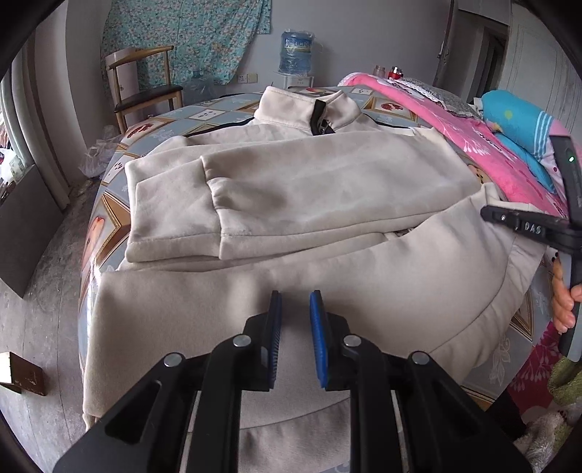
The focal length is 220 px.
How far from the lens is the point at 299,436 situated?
3.13 inches

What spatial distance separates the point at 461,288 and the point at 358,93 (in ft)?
2.037

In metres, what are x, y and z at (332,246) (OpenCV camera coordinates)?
(0.028, 0.001, 0.150)

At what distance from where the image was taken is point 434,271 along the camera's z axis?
0.143 m

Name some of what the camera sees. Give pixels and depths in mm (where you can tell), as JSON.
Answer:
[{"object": "large beige zip-collar jacket", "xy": [327, 189], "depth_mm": 204}, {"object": "wooden chair", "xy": [146, 91], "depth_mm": 912}, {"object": "collar", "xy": [320, 116], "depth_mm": 296}, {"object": "water jug", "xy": [297, 51]}, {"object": "blue pillow", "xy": [517, 120]}]

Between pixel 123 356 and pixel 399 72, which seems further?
pixel 399 72

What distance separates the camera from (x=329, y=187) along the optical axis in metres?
0.206

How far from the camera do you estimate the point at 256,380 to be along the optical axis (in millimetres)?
65

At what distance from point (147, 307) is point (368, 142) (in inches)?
11.67

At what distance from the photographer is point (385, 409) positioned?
0.045m

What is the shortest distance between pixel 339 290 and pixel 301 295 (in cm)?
2.5

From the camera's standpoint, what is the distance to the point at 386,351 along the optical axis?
0.367ft

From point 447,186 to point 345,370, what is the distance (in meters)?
0.231

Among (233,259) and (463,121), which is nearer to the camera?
(233,259)

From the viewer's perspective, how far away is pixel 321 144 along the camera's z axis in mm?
245

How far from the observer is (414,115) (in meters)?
0.420

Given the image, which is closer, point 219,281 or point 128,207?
point 219,281

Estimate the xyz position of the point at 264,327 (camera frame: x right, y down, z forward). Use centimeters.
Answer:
(-1.1, 3.4, 8.8)
